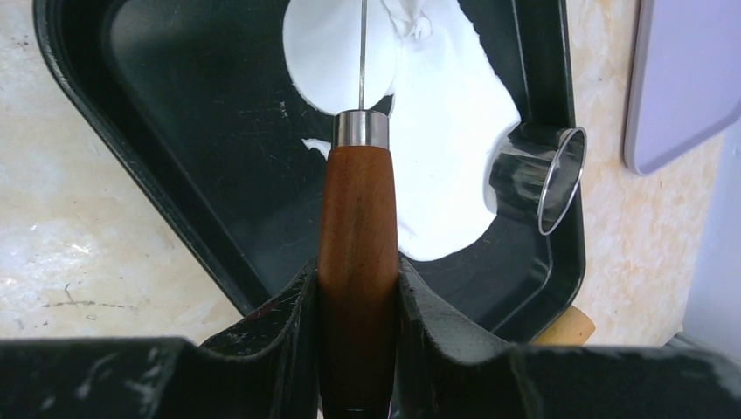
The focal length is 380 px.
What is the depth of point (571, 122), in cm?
25.2
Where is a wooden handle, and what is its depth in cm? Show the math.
Position in the image: (358, 248)
Edge pixels: (318, 277), (397, 277)
Size in the image = 397 − 318 = 79 px
Real size ≈ 2.3 cm
Depth = focal length × real size ÷ size in the image = 380 × 2.3 ÷ 79 = 11.1 cm
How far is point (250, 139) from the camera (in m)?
0.18
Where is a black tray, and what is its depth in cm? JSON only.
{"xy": [168, 65], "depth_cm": 15.2}
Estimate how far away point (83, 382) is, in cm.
3.1
